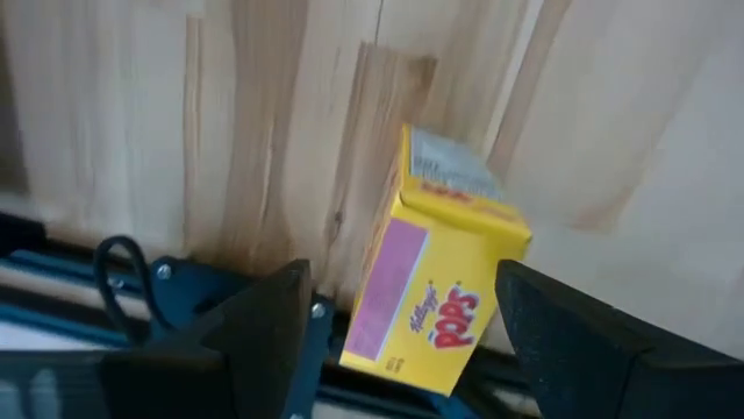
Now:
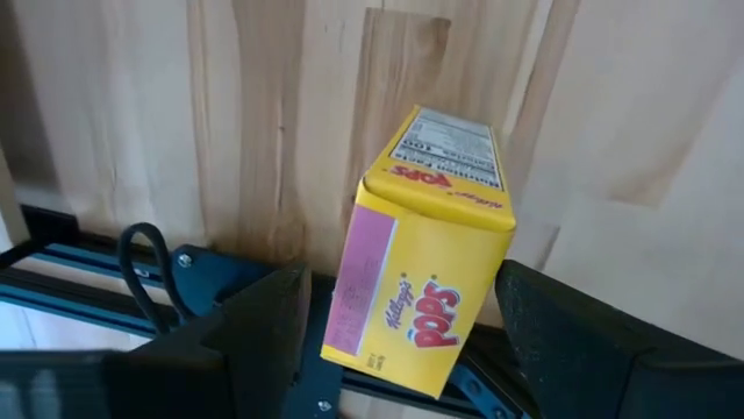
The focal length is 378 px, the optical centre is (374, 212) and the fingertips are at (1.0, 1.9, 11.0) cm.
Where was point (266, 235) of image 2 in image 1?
[248, 249]
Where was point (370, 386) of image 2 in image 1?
[343, 400]
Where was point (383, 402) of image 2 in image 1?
[354, 413]
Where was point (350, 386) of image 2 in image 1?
[325, 400]
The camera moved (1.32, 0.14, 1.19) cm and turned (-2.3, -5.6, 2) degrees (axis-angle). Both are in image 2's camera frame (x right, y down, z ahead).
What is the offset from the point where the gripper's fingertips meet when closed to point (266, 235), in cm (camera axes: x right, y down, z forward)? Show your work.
Same point in image 1: (248, 249)
Lens distortion: small
Without the rotation = (248, 249) rotated by (2.3, 5.6, -2) degrees = (289, 237)
Parallax in x = 289 − 266 = 23 px
Pixels from centre = 289 − 374 = -85 px
Depth = (focal length × move right − pixels from centre × move ahead) ÷ parallax = (378 × 1.32 − (-85) × 1.19) ÷ 23 = (498.96 − (-101.15)) ÷ 23 = 600.11 ÷ 23 = 26.1 cm
Right of the camera = (x − centre x) × depth ÷ focal length = (266 − 374) × 26.1 ÷ 378 = -7.5 cm
Down from the camera = (y − centre y) × depth ÷ focal length = (235 − 212) × 26.1 ÷ 378 = 1.6 cm
From the fingertips = (right, down, depth) − fingertips = (-7.5, 1.6, 26.1) − (1.0, 1.9, 11.0) = (-8.5, -0.3, 15.1) cm
Between the fingers? no
